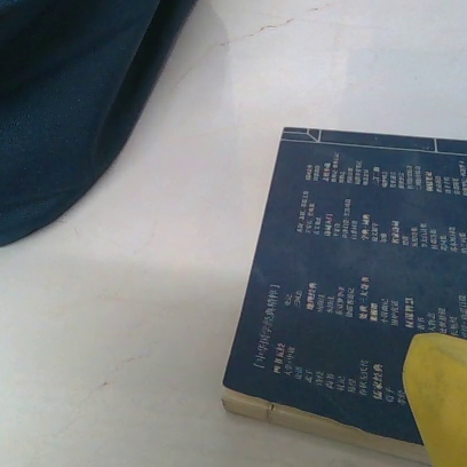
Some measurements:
Q: Which way should the wrist camera pan, left or right, to push the navy book @ (408, 272) out of the image soonest?
A: Left
Q: Answer true or false: in the wrist camera view, the gripper is to the left of the navy book @ (408, 272).
A: True
